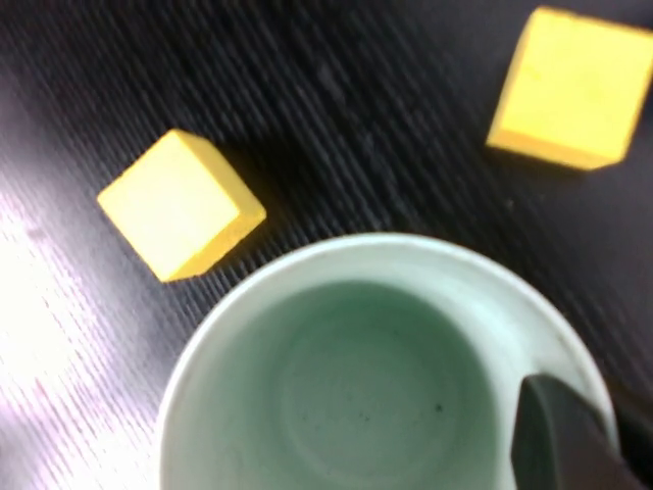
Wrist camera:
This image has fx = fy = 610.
Estimate the distance from the camera to the yellow cube at [180, 204].
(A) 34 cm (B) 21 cm (C) 55 cm
B
Can you estimate how wide the yellow cube at [180, 204] actually is?
(A) 2 cm (B) 5 cm
B
